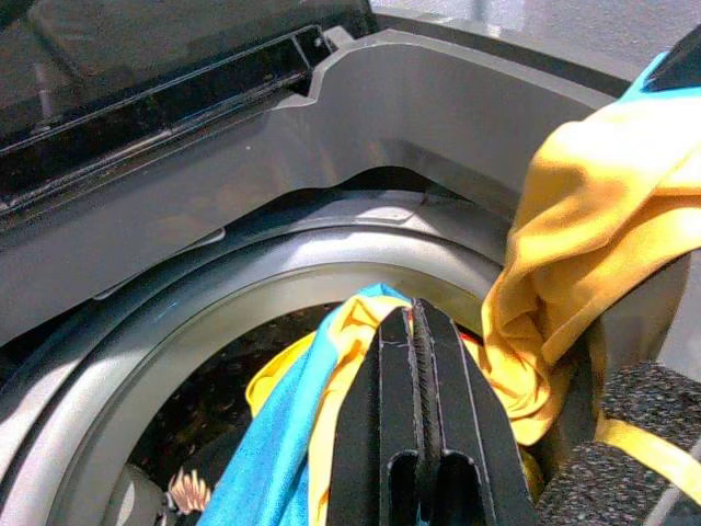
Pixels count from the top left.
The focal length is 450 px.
- the yellow cloth located at (582,230) camera depth (inches): 6.6
- point (382,437) z-depth (inches): 2.8
- estimated 3D distance, point (81,278) to the yellow cloth located at (582,230) (inches): 10.8
- farther from viewpoint point (309,351) vs point (656,103): point (309,351)
